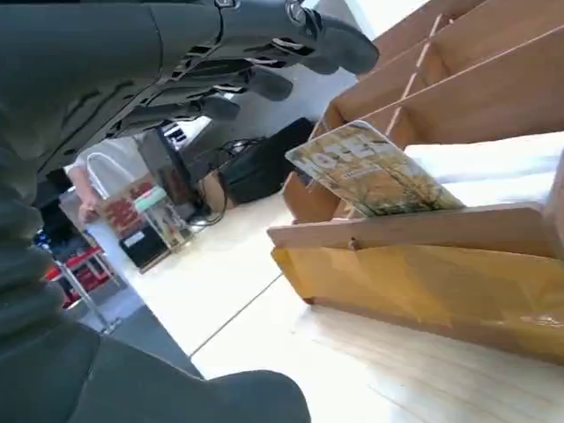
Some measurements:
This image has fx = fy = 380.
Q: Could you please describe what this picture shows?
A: The picture shows a black robotic hand near a compartmented cardboard box that holds a yellowish printed card and some white material, with a cluttered work area and part of a person in the background.
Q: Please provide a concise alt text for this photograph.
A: A black robotic hand is beside a divided cardboard box on a light wooden table.
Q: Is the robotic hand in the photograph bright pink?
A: No, it is black.
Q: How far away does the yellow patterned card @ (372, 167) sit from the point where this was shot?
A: 5.2 inches.
